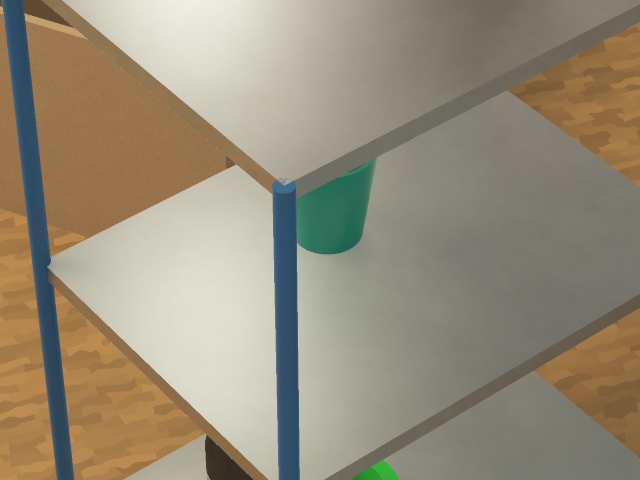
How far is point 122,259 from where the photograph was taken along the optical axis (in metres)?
1.621

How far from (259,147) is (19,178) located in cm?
76.1

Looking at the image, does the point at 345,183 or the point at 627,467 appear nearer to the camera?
the point at 345,183

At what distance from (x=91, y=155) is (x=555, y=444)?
462mm

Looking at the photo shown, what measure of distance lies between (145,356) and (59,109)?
459mm

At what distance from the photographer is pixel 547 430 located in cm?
185.1

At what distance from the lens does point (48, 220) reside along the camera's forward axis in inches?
80.82

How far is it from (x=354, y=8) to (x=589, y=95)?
2.677ft

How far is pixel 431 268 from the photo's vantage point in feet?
5.292

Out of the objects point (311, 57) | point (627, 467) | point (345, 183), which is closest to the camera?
point (311, 57)

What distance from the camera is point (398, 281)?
1.603 meters

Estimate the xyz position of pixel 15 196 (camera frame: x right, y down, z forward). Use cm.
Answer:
(-26.6, -3.8, 205.3)

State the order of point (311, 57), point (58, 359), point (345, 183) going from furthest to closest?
point (58, 359) → point (345, 183) → point (311, 57)

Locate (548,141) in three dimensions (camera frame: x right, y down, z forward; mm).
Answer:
(167, -72, 1715)

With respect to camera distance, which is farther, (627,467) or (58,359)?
(627,467)

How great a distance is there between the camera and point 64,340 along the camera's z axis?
194.8 cm

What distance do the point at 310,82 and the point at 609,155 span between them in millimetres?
816

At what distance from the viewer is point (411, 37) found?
1.384m

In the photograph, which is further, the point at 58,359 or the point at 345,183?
the point at 58,359

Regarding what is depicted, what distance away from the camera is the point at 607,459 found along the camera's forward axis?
182.7 cm

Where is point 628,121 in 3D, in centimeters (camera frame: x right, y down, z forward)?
(28.3, -10.9, 216.0)

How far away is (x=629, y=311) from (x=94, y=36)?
0.433m

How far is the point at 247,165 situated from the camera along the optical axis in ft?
4.297
